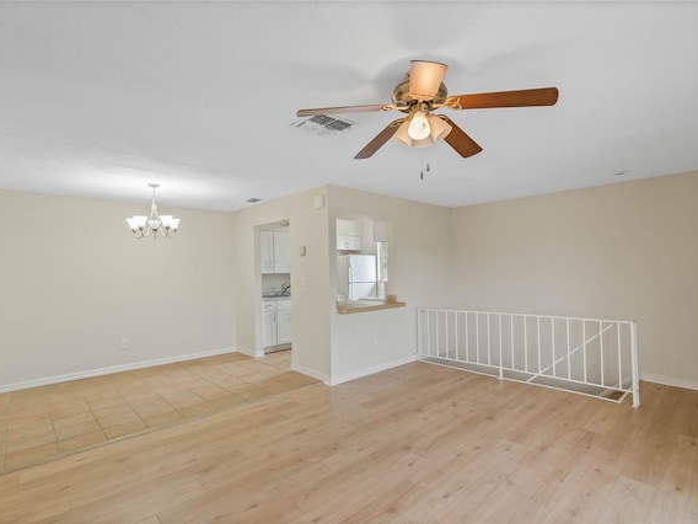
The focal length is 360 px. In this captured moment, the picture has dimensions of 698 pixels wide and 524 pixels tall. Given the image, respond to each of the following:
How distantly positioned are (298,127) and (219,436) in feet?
8.50

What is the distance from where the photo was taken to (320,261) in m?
4.43

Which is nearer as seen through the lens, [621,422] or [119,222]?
[621,422]

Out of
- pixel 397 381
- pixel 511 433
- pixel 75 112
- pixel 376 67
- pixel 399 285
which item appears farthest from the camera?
pixel 399 285

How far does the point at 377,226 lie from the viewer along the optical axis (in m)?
5.35

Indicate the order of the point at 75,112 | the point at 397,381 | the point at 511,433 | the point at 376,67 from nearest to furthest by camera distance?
the point at 376,67 → the point at 75,112 → the point at 511,433 → the point at 397,381

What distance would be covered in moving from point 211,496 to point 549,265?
16.0ft

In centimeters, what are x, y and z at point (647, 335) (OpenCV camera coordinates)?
(359, 88, 421)

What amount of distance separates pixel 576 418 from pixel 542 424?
0.38 metres

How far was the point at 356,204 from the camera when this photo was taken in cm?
462

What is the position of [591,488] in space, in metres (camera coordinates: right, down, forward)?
(1.50, 1.40, 2.17)

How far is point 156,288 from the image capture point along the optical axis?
5448mm

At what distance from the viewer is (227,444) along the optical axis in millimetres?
2896

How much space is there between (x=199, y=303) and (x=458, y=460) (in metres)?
4.68

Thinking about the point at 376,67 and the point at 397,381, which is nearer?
the point at 376,67

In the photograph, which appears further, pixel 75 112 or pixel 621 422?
pixel 621 422

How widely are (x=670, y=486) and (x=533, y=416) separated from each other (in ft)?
3.66

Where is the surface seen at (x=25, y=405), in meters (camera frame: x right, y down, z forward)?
(-3.44, 1.52, 3.91)

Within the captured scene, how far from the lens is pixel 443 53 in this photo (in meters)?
1.73

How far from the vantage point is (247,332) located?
19.7 feet

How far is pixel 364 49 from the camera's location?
5.58 feet

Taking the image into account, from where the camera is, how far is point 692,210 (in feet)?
12.8

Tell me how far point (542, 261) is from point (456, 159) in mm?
2642
